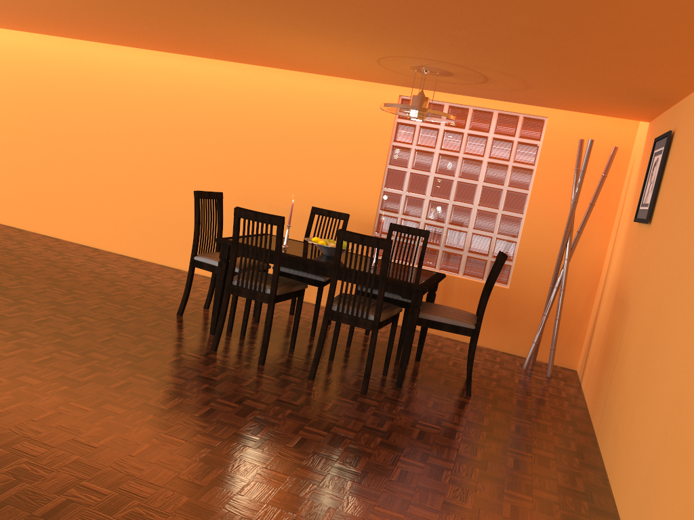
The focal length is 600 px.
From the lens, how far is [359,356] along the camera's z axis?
3671 mm

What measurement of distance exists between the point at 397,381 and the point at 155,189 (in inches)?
118

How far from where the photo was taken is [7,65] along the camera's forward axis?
18.1ft

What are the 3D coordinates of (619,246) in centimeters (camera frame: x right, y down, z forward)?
(169, -9, 373)

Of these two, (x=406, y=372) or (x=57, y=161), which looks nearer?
(x=406, y=372)

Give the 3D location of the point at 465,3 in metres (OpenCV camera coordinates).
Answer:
(0.40, -0.87, 2.04)

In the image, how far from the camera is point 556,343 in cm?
400

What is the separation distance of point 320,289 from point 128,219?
2.32 m

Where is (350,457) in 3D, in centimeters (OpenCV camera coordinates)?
(1, 77, 235)

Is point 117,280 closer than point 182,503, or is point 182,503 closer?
point 182,503

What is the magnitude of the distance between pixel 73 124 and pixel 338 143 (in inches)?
98.0

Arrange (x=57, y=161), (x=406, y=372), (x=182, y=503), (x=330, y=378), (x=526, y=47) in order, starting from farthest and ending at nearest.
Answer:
1. (x=57, y=161)
2. (x=406, y=372)
3. (x=330, y=378)
4. (x=526, y=47)
5. (x=182, y=503)

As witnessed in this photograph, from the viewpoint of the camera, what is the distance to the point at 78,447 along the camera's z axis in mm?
2053

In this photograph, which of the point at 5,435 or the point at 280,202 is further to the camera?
the point at 280,202

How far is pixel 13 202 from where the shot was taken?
562 centimetres

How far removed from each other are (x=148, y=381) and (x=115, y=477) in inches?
32.3

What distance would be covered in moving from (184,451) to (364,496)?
66 cm

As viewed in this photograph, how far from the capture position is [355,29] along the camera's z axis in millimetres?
2701

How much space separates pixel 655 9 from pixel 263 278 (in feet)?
7.42

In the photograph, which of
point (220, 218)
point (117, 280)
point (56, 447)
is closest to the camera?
point (56, 447)

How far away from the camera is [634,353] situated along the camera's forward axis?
2652 millimetres

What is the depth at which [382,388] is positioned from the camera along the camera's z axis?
3191mm

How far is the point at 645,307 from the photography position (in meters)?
2.65
